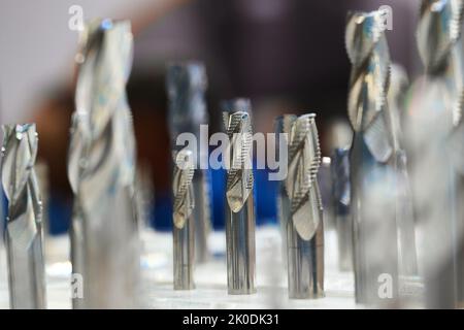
Straight-line distance, the end mill cutter at (239, 203) to the out-of-focus drill bit at (370, 157)? Reply in plain English.

About 6.6 cm.

How far away does the out-of-focus drill bit at (370, 157) sit from the point where this was shot? Reply in plain English.

Around 40.1 cm.

I want to know how far the end mill cutter at (239, 203) is from the camera. Reply in plain English.

Around 44.8 cm.

Could you estimate how far the point at (105, 238) is from the camera? Reply in plain English.

36.9 cm, roughly.

Depth to the point at (459, 106), please. Reply in plain English.

I'd estimate 37.8 cm.

please estimate depth for the point at (120, 74)
Reply in plain English.

The camera is 36.8 cm from the point at (120, 74).

